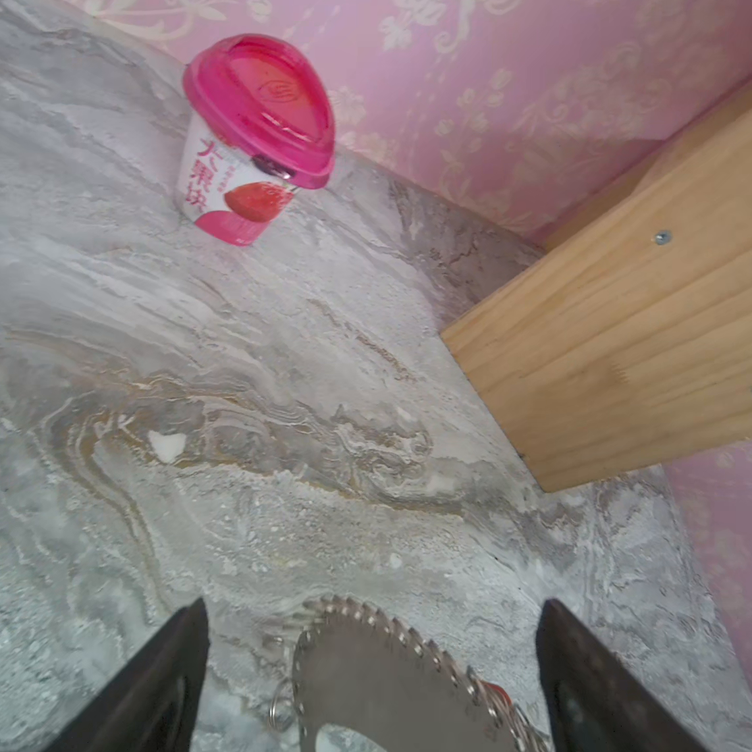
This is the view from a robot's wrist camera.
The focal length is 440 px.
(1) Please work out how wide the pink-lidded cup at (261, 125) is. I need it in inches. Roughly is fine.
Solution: 4 in
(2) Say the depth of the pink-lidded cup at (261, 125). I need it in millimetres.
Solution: 258 mm
